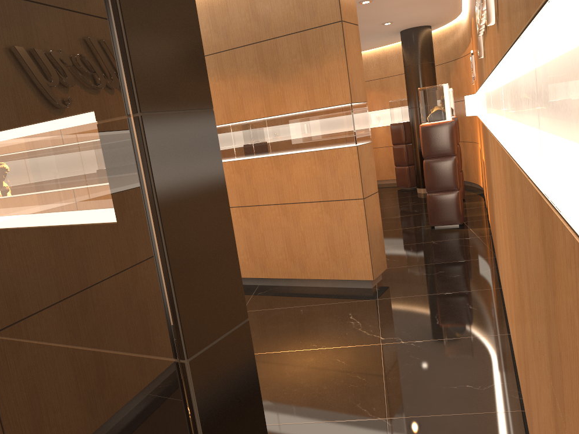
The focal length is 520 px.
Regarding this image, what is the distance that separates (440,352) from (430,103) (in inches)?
173

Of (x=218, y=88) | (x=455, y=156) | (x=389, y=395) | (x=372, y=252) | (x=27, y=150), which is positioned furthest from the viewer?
(x=455, y=156)

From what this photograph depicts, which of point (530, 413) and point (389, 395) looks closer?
point (530, 413)

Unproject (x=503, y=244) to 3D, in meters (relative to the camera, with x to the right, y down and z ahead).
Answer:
(1.42, 0.18, 3.42)

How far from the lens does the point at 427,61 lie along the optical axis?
10227 mm

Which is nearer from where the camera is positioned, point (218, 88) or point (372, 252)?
point (372, 252)

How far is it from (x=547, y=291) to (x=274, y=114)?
168 inches

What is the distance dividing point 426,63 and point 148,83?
9425 millimetres

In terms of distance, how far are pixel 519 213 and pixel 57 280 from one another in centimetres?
157

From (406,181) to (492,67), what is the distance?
29.0 feet

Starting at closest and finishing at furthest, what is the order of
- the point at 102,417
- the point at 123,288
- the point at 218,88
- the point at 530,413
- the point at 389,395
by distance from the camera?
the point at 102,417
the point at 123,288
the point at 530,413
the point at 389,395
the point at 218,88

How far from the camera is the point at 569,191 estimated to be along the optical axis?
896mm

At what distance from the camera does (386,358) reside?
3.67 metres

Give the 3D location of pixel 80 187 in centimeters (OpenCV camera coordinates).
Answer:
(-59, -8, 146)

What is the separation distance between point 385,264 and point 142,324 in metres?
4.06

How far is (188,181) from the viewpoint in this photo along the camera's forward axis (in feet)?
6.22

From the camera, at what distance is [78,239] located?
1435 millimetres

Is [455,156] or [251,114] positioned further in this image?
[455,156]

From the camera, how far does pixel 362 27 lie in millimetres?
9266

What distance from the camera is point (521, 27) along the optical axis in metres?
1.36

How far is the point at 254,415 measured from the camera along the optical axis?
7.19 ft

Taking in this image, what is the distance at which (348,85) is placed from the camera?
4837 millimetres

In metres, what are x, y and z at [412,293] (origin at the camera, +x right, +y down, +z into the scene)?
(1.17, 0.73, 4.92)
